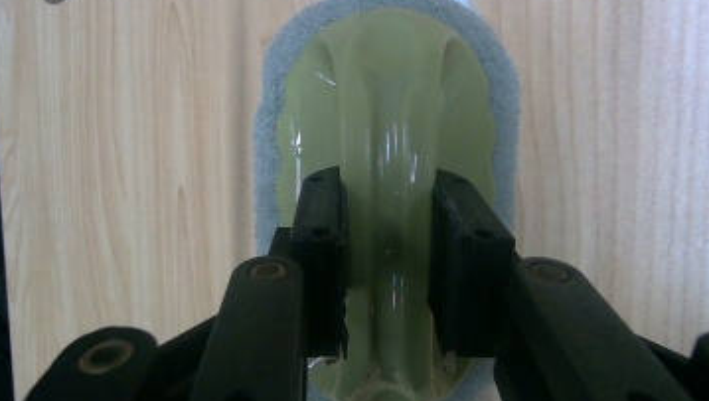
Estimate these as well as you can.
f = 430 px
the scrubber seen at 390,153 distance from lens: 0.093 m
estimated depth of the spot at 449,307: 0.083 m
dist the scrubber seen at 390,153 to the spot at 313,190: 0.019 m
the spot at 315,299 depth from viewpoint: 0.079 m
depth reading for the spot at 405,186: 0.093 m
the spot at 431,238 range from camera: 0.094 m
